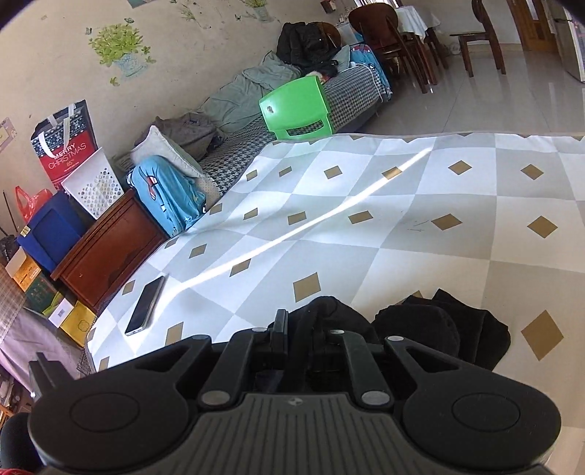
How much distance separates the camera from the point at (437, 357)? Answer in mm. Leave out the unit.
73
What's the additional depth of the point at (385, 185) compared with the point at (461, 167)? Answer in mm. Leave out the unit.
103
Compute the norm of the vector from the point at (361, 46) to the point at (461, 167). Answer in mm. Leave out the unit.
1606
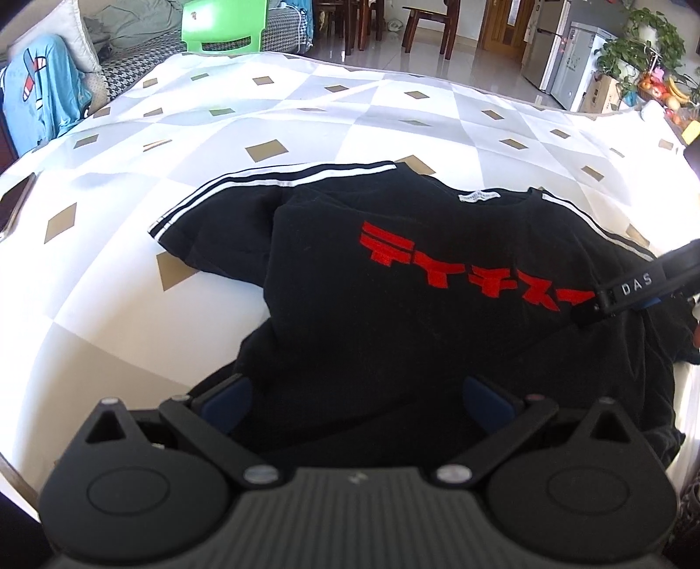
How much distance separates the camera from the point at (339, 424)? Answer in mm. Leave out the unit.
164
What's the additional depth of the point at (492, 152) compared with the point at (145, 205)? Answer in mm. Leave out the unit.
127
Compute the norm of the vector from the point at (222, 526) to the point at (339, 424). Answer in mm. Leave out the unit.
124
